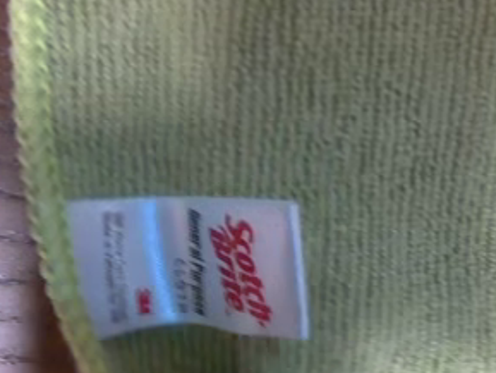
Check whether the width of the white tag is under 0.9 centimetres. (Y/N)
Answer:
N
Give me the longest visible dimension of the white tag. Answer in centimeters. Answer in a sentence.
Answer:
I'd guess 3.7 centimetres.
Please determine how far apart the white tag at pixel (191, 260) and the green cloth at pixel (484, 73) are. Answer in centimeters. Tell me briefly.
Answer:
~5.7 centimetres
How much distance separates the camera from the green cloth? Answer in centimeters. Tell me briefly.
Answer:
About 9.1 centimetres from the camera.
